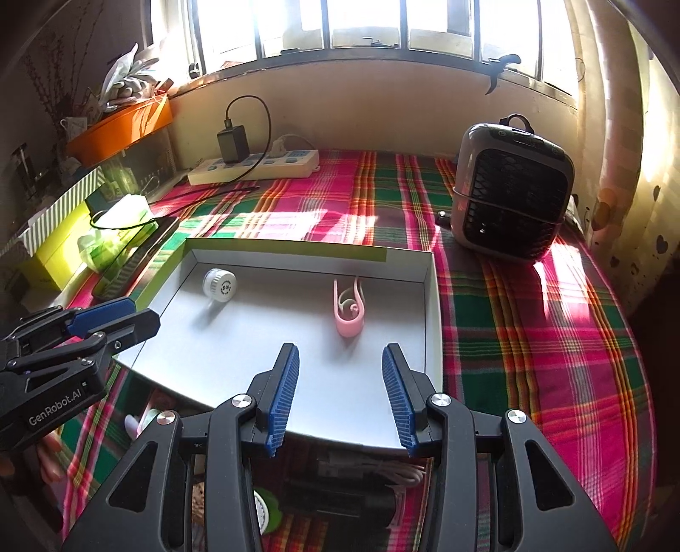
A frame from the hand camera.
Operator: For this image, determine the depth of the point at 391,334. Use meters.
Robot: approximately 0.188 m
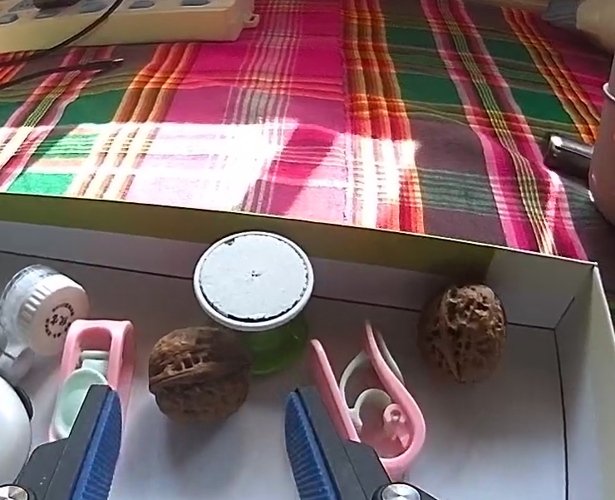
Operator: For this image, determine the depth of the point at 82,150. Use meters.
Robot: approximately 0.238 m
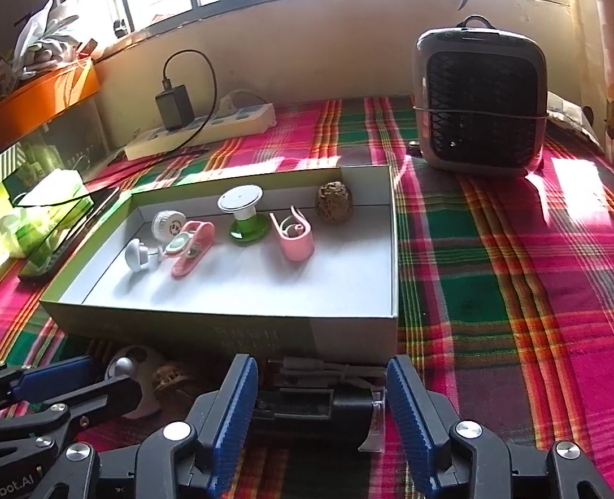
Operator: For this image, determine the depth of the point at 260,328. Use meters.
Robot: approximately 0.155 m
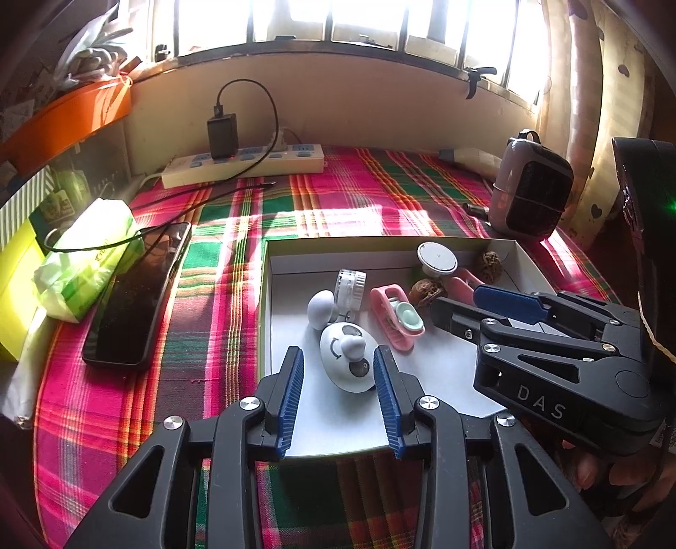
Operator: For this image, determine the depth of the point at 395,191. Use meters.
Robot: approximately 0.337 m
